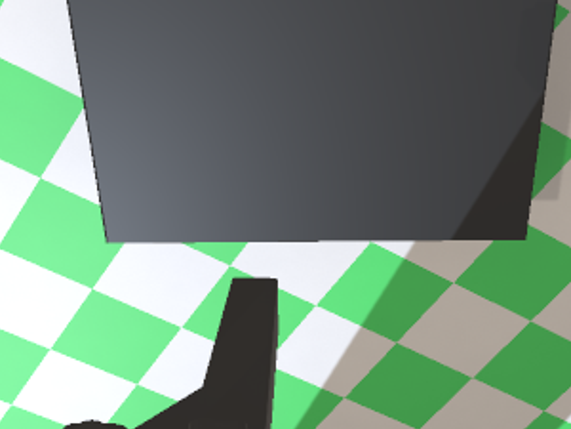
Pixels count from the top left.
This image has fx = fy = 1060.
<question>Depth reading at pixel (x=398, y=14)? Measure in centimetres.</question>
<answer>25.1 cm.</answer>
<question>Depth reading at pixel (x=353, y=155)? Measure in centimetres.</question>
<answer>27.8 cm.</answer>
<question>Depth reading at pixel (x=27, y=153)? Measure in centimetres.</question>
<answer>31.4 cm.</answer>
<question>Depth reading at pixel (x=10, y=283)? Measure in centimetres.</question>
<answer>34.6 cm.</answer>
